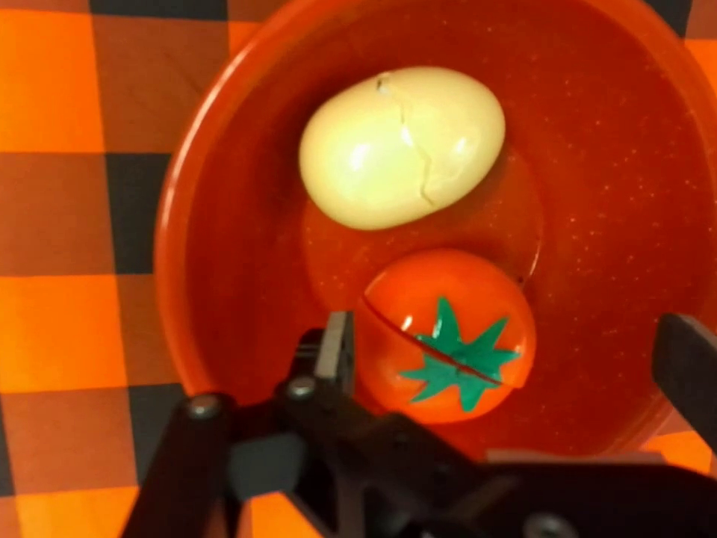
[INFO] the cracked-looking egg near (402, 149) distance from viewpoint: 0.154m
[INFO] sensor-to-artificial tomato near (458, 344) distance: 0.166m
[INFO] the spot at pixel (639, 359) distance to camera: 0.174m
